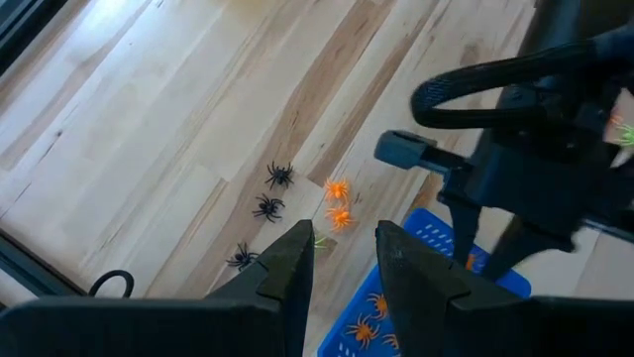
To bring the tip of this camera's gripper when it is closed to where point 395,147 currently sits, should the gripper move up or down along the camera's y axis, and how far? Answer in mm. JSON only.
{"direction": "up", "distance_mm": 42}

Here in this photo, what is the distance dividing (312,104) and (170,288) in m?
0.246

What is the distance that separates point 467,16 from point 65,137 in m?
0.492

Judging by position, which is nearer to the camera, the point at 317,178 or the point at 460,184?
the point at 460,184

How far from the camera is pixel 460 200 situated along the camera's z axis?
206 millimetres

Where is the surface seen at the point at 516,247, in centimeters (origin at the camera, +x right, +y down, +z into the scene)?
(12.3, 4.1, 19.8)

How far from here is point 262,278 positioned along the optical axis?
66mm

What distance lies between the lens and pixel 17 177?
35.7 cm

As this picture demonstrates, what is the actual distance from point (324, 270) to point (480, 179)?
20.0cm

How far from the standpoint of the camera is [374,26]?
15.05 inches

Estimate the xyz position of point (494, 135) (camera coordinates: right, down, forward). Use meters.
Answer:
(0.087, -0.023, 0.158)

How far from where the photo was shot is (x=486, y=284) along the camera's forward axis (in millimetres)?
65

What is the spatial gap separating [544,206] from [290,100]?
0.903 ft

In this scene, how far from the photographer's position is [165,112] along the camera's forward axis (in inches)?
14.48

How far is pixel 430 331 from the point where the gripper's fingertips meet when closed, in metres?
0.046

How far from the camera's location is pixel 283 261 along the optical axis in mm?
74

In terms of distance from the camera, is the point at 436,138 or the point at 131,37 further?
the point at 131,37

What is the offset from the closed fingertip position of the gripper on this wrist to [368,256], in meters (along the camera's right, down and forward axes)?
(0.040, 0.058, 0.217)

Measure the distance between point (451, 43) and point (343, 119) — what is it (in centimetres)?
15.9

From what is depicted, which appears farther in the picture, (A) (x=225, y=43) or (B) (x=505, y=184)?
(A) (x=225, y=43)

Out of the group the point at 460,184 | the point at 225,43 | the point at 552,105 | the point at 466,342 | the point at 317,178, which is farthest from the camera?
the point at 225,43

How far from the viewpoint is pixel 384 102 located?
0.361 meters

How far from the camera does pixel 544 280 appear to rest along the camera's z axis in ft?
1.032

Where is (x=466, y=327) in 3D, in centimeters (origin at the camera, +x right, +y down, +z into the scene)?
(2.5, 2.5, 5.5)

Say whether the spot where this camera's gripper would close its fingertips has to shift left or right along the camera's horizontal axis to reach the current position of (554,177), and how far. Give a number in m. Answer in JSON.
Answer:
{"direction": "right", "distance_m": 0.097}

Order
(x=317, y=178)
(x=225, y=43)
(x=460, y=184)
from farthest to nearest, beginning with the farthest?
(x=225, y=43) > (x=317, y=178) > (x=460, y=184)

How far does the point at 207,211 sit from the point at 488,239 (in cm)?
29.4
